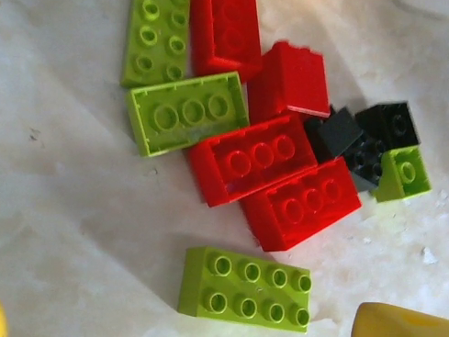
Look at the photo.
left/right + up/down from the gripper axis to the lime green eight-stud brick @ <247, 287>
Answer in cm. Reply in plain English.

Move 3.2 cm right and 4.4 cm down.

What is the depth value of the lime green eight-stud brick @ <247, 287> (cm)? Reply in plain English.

16.8 cm or so.

